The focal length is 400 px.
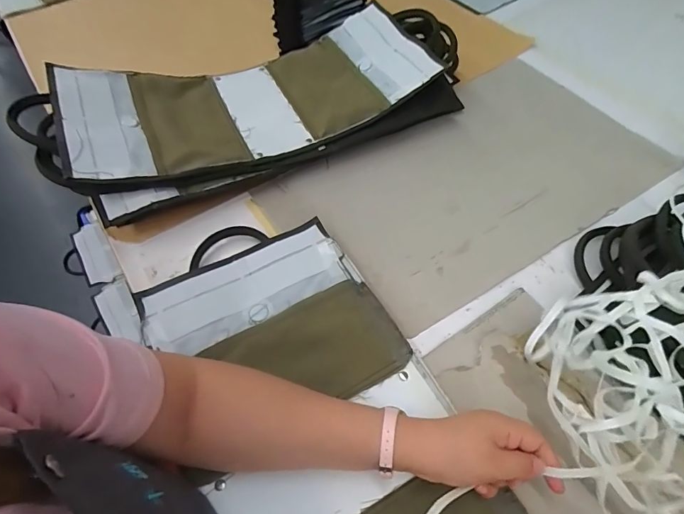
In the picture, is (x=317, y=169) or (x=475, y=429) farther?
(x=317, y=169)

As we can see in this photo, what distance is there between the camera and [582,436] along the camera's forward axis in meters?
0.319

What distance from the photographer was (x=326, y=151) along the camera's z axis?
1.893 ft

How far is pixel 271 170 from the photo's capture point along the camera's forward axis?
1.830ft

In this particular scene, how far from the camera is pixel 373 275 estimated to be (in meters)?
0.485

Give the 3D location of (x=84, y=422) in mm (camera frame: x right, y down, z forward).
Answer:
(-161, 104, 250)

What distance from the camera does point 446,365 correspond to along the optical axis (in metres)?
0.419

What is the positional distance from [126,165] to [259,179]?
16.0 cm

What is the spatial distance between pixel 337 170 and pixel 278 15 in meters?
0.364

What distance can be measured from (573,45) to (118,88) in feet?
2.690

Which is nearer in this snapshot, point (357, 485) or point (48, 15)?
point (357, 485)

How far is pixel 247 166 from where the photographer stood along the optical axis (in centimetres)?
54.5

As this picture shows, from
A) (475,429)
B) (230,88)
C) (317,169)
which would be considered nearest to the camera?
(475,429)

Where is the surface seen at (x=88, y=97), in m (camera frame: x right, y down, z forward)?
(-0.345, -0.217, 0.559)

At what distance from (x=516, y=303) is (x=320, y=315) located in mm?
226

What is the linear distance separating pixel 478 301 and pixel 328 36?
0.504 m

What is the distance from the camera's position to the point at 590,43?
0.799m

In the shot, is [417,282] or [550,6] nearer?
[417,282]

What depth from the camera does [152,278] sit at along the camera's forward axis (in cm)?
49.6

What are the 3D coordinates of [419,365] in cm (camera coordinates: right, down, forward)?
(8.2, 11.5, 41.6)

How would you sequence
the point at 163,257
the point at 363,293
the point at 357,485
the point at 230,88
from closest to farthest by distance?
the point at 357,485 → the point at 363,293 → the point at 163,257 → the point at 230,88

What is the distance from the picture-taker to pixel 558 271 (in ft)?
1.579

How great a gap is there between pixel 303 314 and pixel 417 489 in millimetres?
209
